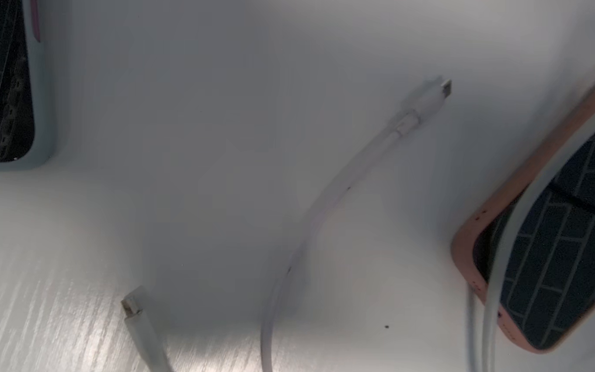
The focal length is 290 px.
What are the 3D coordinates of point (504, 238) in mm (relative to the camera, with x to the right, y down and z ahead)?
(89, 23, 147)

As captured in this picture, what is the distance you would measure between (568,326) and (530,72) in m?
0.114

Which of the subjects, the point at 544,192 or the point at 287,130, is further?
the point at 544,192

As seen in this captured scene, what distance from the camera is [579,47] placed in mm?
177

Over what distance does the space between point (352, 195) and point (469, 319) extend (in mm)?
84

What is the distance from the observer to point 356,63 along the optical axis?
140mm

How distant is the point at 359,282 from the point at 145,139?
0.109 metres

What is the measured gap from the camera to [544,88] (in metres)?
0.170

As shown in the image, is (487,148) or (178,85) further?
(487,148)

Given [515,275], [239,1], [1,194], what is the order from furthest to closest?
[515,275], [239,1], [1,194]

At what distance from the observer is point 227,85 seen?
12.2cm

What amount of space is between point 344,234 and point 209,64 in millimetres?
89

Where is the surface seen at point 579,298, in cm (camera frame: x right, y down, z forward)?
(13.0, 5.0, 15.9)

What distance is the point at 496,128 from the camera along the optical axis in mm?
161

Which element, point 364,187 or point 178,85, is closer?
point 178,85

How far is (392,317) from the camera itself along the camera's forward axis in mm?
142

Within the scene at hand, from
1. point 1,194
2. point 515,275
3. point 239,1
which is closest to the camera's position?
point 1,194

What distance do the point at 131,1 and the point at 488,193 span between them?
0.175m

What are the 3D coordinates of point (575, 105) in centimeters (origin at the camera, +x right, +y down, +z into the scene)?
(13.2, -3.5, 17.5)

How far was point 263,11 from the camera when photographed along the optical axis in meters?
0.128

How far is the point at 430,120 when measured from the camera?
15.1cm

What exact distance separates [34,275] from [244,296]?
0.083m

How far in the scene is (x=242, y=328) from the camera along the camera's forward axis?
12.0 cm
